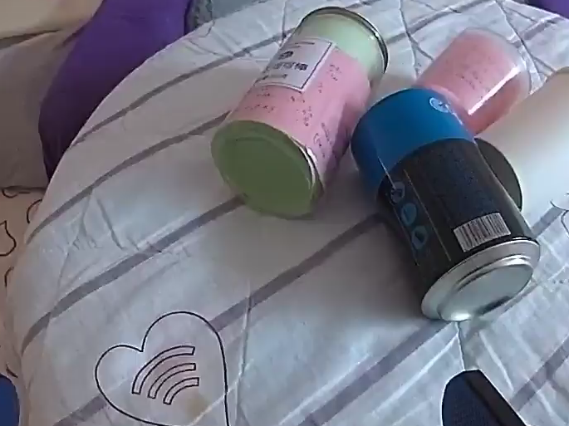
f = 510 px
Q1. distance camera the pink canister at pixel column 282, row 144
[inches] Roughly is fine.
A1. 10 in

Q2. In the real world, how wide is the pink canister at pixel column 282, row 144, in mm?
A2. 59 mm

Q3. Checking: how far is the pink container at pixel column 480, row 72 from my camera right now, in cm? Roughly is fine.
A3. 28 cm

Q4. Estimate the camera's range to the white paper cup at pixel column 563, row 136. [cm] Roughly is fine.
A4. 24 cm

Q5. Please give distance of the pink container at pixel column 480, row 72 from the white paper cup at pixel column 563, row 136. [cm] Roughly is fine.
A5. 7 cm

